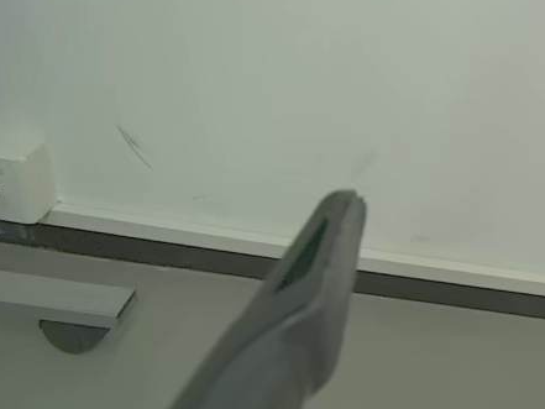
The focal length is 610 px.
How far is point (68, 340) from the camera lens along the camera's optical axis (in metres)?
0.737

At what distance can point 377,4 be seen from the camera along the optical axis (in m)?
0.578

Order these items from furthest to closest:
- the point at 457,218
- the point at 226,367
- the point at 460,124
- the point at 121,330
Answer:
the point at 121,330, the point at 457,218, the point at 460,124, the point at 226,367

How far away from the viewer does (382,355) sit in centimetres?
71.3

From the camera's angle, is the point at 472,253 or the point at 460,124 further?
the point at 472,253

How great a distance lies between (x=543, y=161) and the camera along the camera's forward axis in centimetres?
61.5

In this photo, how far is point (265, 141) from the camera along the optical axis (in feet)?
2.320

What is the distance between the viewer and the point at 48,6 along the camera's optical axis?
69.3cm

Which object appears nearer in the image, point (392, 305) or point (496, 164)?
point (496, 164)

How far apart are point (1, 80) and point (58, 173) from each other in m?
0.121

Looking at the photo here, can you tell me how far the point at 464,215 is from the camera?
0.686 m

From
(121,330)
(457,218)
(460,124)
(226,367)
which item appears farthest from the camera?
(121,330)

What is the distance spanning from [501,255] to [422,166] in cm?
15.8

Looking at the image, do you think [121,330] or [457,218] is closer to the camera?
[457,218]

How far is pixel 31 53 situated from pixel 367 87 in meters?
0.360

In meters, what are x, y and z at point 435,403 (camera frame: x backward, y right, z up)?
(-0.654, 0.173, -0.219)

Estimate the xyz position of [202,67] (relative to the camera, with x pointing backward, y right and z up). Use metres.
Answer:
(-0.678, -0.071, 0.145)

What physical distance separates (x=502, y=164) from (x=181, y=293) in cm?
42.1

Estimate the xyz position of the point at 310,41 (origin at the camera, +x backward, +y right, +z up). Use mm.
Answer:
(-622, 37, 166)

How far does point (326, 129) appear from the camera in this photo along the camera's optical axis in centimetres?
67.6

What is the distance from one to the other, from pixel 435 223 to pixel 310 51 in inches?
9.74

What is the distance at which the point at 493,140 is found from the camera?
2.033ft

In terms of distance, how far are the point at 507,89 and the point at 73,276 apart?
56.3cm
